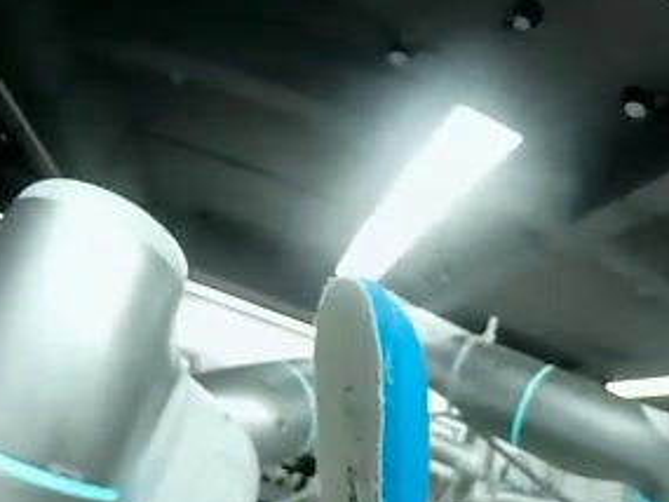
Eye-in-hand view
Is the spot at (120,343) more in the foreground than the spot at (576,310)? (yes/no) Yes.
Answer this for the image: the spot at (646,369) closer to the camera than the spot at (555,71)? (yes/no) No.
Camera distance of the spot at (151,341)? 18 centimetres.
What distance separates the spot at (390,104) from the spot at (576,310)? 223 centimetres.
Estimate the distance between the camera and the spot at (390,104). 267 centimetres.
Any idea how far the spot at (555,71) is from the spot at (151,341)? 234 centimetres.
